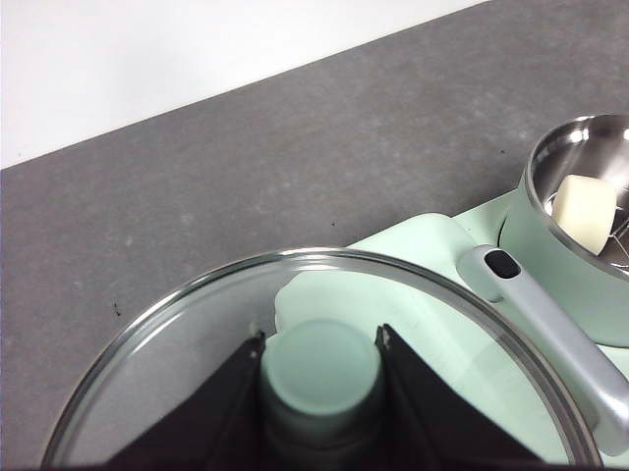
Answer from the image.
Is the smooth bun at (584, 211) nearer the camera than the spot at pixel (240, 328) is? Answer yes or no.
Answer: No
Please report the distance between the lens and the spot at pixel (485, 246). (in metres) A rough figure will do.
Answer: 0.30m
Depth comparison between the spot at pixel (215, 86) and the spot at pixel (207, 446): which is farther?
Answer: The spot at pixel (215, 86)
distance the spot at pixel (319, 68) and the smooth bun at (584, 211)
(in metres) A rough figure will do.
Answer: 0.45m
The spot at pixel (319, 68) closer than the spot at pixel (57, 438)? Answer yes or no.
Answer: No
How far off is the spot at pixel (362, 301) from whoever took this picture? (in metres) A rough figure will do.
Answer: 0.18m
